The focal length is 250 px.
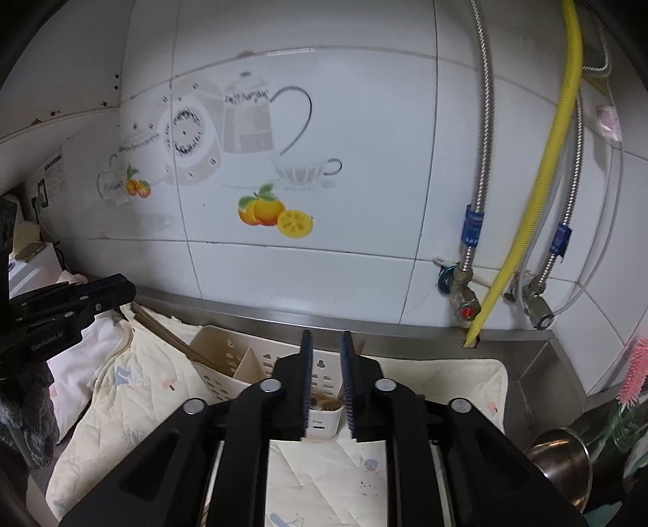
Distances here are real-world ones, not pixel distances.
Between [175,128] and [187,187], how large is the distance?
0.09 metres

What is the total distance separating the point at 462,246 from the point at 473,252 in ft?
0.05

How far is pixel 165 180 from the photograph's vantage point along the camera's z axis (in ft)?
0.96

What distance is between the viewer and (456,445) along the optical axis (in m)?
0.05

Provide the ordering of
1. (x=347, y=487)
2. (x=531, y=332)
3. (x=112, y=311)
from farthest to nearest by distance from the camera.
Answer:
(x=112, y=311)
(x=531, y=332)
(x=347, y=487)

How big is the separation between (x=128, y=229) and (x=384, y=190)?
438 mm

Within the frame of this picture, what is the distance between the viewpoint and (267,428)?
62 mm

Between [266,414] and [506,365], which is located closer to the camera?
[266,414]

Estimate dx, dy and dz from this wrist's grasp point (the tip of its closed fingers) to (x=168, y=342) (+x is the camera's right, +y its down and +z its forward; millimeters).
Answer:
(-172, 37, 101)

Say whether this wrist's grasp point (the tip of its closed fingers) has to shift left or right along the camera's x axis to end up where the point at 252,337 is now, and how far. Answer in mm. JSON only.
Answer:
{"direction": "left", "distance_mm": 89}

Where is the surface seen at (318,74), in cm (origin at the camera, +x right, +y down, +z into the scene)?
(-0.5, -21.7, 20.4)

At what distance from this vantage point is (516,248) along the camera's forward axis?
242mm

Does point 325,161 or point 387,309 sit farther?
point 387,309

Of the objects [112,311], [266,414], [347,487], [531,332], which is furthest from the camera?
[112,311]

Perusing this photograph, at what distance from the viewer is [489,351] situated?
13.10 inches

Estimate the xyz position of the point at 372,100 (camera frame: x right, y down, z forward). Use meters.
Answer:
(0.052, -0.186, 0.213)

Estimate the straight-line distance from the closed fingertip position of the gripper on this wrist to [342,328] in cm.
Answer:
23.7

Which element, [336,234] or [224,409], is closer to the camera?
[224,409]

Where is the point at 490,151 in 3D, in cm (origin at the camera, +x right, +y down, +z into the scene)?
(16.3, -12.1, 18.0)

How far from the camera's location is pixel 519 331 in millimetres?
328

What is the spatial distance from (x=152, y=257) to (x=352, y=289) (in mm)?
355

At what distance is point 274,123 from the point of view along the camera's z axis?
24.1 centimetres

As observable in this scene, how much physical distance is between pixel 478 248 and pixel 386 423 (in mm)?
292

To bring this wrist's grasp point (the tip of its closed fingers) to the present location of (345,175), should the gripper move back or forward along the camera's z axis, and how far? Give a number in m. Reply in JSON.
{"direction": "forward", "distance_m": 0.135}

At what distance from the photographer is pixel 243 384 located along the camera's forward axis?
9.37 inches

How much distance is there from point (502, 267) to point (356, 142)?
0.25 meters

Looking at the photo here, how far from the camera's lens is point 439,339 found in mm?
340
